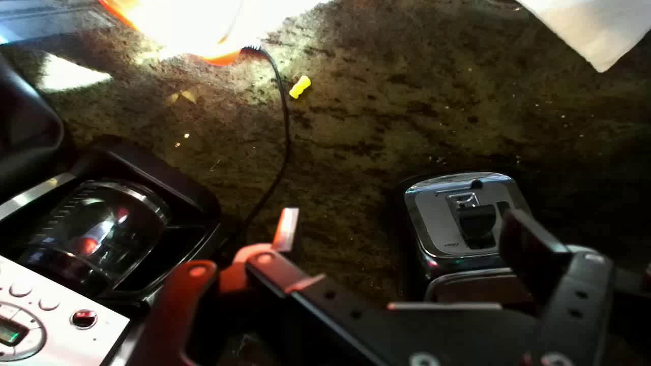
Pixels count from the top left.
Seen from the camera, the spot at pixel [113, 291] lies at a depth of 0.381 m.
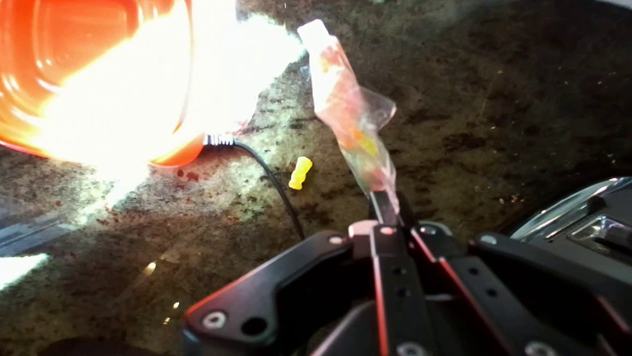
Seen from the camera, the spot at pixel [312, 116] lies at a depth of 0.324 m.
